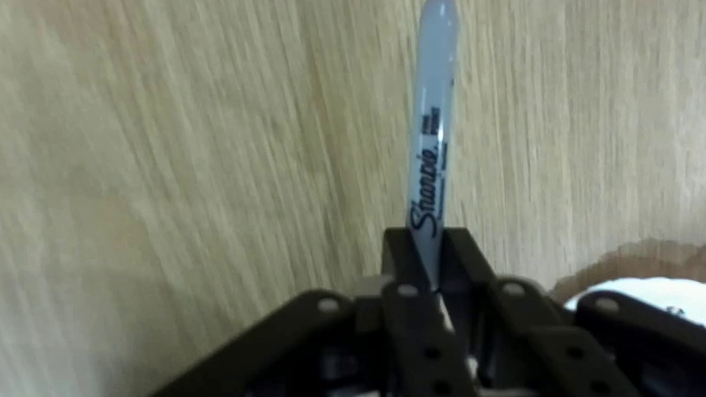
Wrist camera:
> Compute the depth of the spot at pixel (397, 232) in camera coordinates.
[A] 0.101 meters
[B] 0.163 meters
B
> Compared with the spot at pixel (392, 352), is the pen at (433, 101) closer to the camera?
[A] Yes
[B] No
B
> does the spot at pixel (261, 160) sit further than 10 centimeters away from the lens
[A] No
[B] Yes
B
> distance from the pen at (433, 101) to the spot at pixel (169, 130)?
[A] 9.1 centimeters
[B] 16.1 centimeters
A
